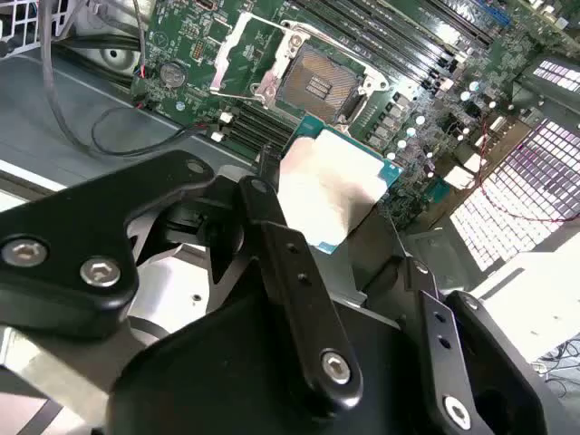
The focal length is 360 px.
Operator: the surface at <51, 201> further than 4 cm from cam
Reply YES or NO.
Robot: YES
Operator: Depth reading at the cpu?
Robot: 16.4 cm
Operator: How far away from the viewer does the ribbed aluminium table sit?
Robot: I can't find the ribbed aluminium table in this picture.
